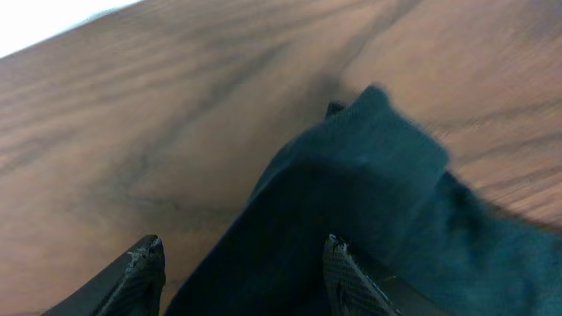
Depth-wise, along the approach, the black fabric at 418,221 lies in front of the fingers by 17 millimeters.
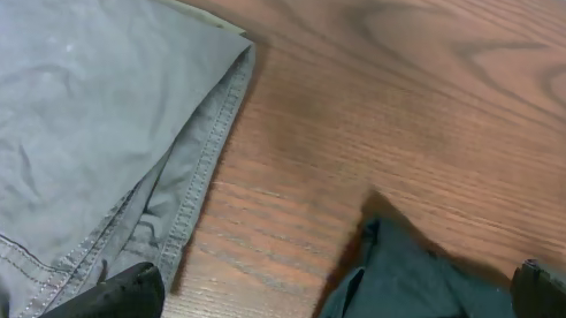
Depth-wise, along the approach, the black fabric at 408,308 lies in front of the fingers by 143 millimeters.
